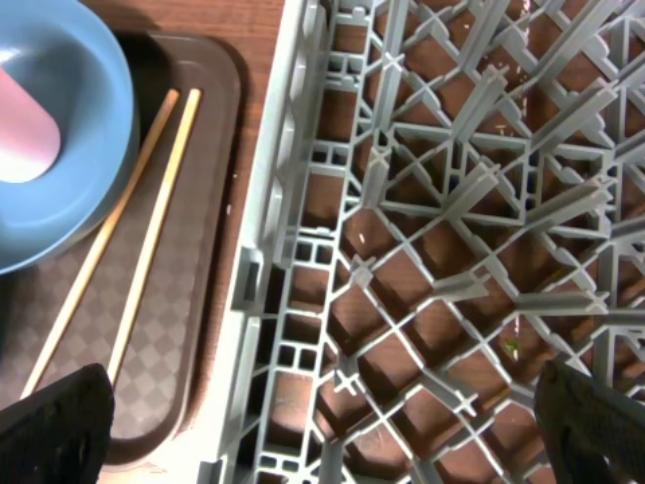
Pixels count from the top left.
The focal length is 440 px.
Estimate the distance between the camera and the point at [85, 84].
~322 millimeters.
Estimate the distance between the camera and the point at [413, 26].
~314 millimeters.
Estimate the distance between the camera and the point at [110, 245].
~305 millimeters.
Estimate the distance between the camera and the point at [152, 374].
~288 millimeters.
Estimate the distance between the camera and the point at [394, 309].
~292 millimeters.
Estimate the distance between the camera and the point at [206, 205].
~307 millimeters.
